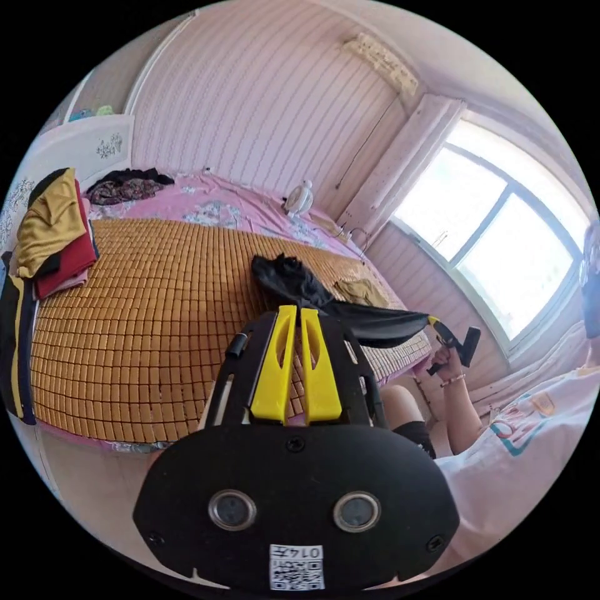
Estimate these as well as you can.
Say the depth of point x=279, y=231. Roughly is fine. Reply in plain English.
From the lens, point x=279, y=231 is about 1.1 m away.

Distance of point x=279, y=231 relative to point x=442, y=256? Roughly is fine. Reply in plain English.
The distance of point x=442, y=256 from point x=279, y=231 is about 1.7 m.

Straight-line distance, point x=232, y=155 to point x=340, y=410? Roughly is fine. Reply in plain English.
distance from point x=232, y=155 to point x=340, y=410 is roughly 2.1 m

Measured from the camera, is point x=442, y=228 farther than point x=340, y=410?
yes

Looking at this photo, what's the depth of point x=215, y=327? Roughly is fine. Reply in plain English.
Looking through the camera, point x=215, y=327 is about 0.5 m away.

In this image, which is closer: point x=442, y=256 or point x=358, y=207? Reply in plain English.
Between point x=358, y=207 and point x=442, y=256, the nearer to the camera turns out to be point x=442, y=256.

